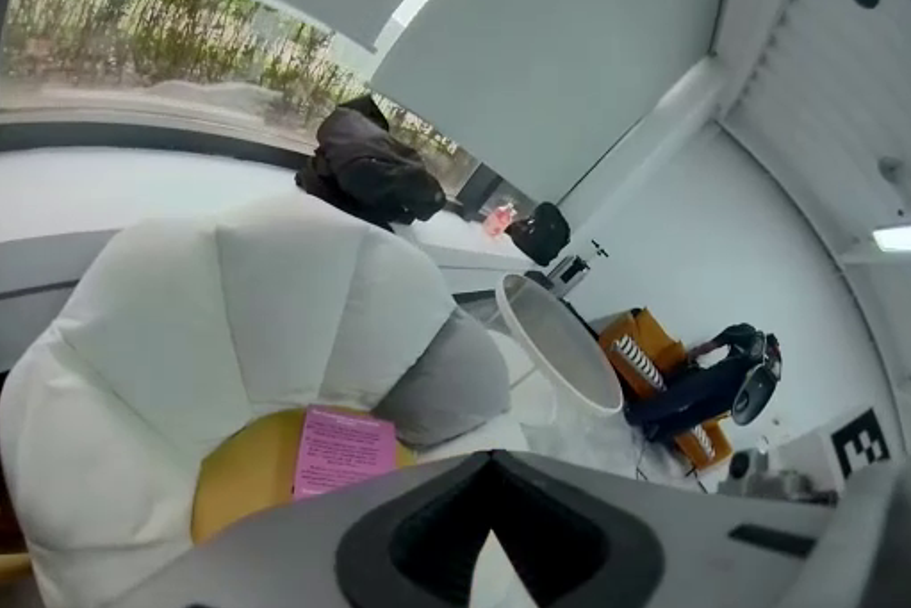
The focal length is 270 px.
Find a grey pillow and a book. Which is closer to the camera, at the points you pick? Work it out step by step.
Grey pillow: at (455, 387), depth ≈ 55.7 cm
Book: at (344, 448), depth ≈ 39.1 cm
Depths: 39.1 < 55.7
Closer to the camera: book
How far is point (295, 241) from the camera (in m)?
0.369
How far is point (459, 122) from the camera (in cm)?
74.9
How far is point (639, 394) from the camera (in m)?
2.337
